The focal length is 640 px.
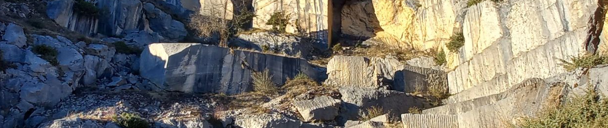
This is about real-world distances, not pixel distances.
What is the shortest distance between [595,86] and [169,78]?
10578 millimetres

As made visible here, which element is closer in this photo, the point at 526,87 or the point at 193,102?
the point at 526,87

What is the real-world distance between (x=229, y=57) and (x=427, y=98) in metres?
5.69

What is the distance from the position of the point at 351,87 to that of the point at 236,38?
6.10 meters

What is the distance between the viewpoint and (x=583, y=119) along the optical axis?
10604 mm

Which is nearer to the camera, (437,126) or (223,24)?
(437,126)

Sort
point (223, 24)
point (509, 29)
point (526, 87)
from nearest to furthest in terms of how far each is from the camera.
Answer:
point (526, 87), point (509, 29), point (223, 24)

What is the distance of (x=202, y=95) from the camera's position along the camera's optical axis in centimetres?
1721

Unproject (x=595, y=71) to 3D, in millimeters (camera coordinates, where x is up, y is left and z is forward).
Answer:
(-139, -5323, 11869)

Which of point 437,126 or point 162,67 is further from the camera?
point 162,67

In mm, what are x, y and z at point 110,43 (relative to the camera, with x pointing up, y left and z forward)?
(617, 5705, 18688)

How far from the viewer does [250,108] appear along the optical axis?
53.9 ft

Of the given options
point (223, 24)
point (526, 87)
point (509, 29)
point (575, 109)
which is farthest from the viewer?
point (223, 24)

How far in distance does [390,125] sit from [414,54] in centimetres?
872

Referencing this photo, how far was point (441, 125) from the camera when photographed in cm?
1264

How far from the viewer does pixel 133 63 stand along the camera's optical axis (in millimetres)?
18215

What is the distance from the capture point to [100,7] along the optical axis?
21.0 m

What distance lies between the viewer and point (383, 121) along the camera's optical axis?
45.1 ft

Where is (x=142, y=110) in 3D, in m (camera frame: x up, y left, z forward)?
(-1.12, 3.88, 15.30)

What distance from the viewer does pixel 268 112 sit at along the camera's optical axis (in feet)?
51.8

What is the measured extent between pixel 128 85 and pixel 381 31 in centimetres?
1090

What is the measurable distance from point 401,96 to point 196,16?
28.2 ft

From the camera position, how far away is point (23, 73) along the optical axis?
15141 millimetres
